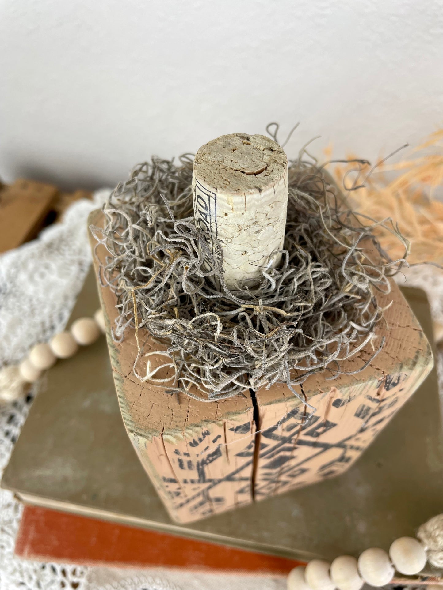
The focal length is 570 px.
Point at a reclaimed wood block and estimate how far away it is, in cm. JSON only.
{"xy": [261, 419], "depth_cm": 17.4}
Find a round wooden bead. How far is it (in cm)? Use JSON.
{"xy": [407, 555], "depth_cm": 21.1}
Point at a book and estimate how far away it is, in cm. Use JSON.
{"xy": [130, 546], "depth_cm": 24.4}
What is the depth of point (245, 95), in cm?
29.2
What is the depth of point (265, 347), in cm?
16.2
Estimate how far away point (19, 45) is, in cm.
29.7
